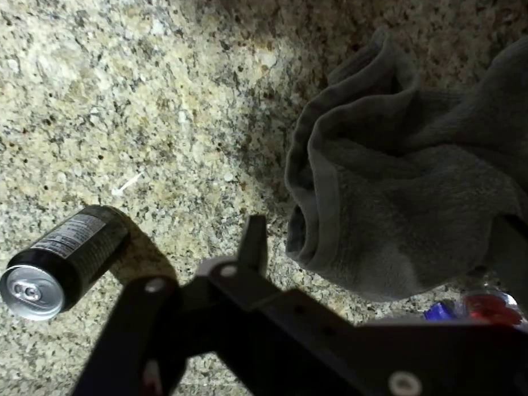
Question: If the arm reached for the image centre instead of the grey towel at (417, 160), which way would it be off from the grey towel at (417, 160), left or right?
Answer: left

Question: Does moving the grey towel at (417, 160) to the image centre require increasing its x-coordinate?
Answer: no

